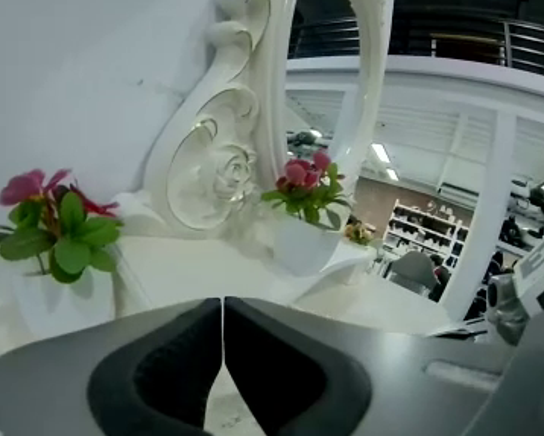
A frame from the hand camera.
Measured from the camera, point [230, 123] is 254 mm away.
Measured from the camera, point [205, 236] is 285 mm away.
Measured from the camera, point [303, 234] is 283 mm away.
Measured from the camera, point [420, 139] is 3515 mm away.
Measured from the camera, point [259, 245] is 354 mm away.
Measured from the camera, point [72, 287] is 123 mm away.
